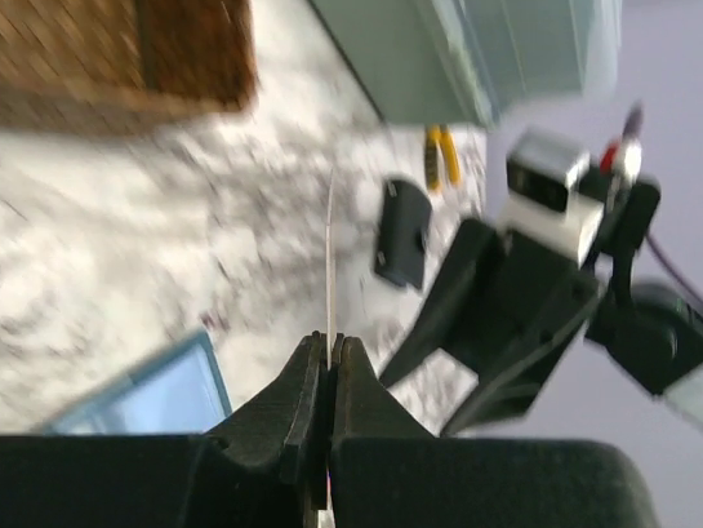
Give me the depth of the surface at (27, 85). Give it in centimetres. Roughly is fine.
16

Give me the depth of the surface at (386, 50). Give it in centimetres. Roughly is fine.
43

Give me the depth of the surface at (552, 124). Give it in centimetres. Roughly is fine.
83

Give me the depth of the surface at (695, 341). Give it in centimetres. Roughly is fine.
33

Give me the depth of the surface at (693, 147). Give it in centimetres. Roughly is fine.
72

